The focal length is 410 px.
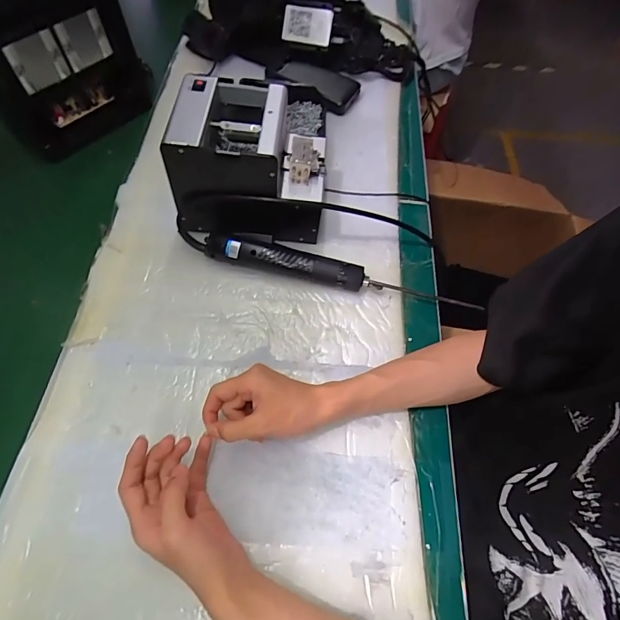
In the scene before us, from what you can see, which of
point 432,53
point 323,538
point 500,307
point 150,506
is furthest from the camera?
point 432,53

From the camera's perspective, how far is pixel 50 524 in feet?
1.196

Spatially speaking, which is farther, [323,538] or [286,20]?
[286,20]

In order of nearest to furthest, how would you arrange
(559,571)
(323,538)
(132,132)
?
(559,571), (323,538), (132,132)

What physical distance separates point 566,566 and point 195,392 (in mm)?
354

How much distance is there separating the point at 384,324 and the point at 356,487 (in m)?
0.189

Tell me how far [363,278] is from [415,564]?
0.303m

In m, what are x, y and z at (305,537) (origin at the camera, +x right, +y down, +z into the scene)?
(-0.004, 0.213, 0.381)

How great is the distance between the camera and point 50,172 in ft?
2.117

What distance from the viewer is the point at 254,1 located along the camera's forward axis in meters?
0.707

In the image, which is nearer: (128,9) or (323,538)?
(323,538)

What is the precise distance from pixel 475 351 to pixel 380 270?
0.530 feet

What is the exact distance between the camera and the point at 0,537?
360mm

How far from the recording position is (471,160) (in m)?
1.832

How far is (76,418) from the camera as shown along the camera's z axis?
0.421 meters

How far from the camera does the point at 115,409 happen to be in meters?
0.428

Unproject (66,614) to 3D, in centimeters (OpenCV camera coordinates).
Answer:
(-20.0, 25.1, 33.5)

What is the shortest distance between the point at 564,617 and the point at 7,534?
44.8cm

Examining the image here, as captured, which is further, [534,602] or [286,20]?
[286,20]

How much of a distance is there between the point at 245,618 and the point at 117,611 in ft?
0.401

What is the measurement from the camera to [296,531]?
0.382 meters

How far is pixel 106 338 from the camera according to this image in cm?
46.3

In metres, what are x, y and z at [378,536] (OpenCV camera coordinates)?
(0.065, 0.215, 0.386)
